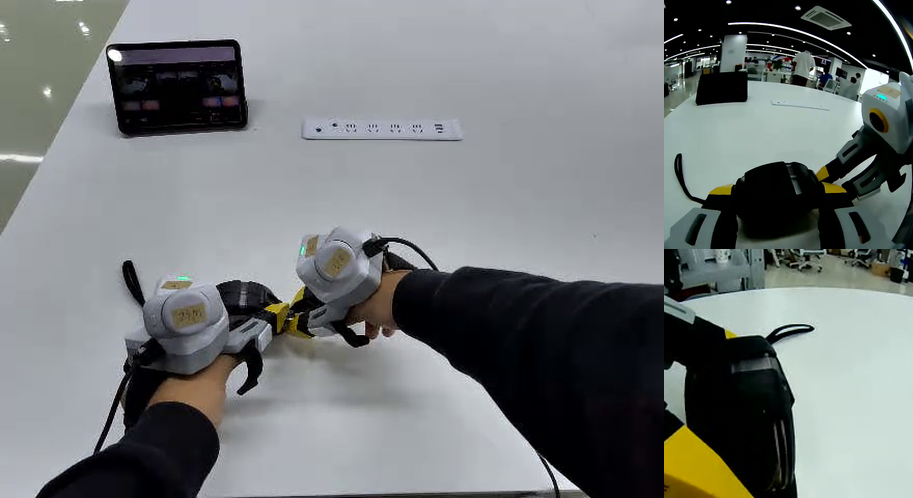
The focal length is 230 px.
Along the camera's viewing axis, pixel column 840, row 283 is 298 cm out.
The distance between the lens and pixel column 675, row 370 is 23 cm.
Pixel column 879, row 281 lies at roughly 342 cm from the camera.
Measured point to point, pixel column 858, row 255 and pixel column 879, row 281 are 106 cm apart.
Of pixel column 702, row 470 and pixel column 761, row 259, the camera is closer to pixel column 702, row 470.
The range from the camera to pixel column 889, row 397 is 21 cm.
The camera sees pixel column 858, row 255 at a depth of 407 cm.
